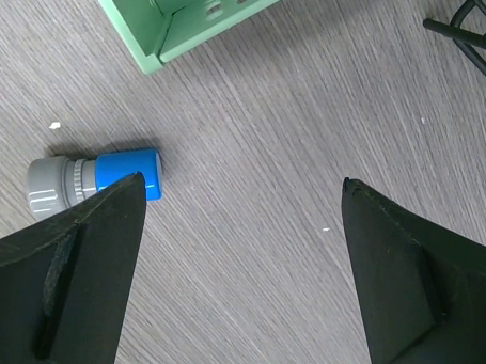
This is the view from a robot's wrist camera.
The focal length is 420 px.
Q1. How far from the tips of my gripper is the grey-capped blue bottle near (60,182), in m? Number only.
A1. 0.11

